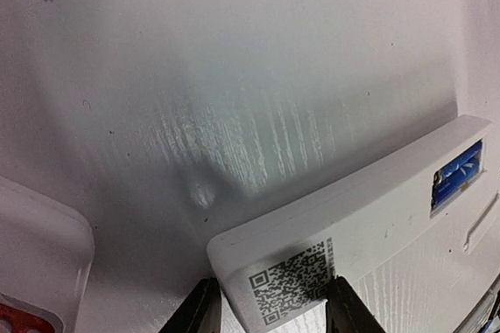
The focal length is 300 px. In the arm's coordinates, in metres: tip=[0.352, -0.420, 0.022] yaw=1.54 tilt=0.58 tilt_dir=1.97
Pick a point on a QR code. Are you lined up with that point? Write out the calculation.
QR code: at (294, 282)
Where the gripper would land: (270, 294)
Error right in the image ≈ 0.002 m
Error up in the image ≈ 0.012 m
Image right, in the arm's axes = (cos(yaw), sin(yaw)) = (cos(1.54), sin(1.54)) = (0.031, 1.000)
Image up, in the arm's axes = (-sin(yaw), cos(yaw)) = (-1.000, 0.031)
Move = error right × image right + error up × image up = 0.002 × (0.031, 1.000) + 0.012 × (-1.000, 0.031) = (-0.012, 0.002) m
Goal = tip + move = (0.352, -0.420) + (-0.012, 0.002) = (0.340, -0.418) m
Distance to move = √((-0.012)² + 0.002²) = 0.012 m
Lined up (within 0.02 m)? 0.012 < 0.02, so yes
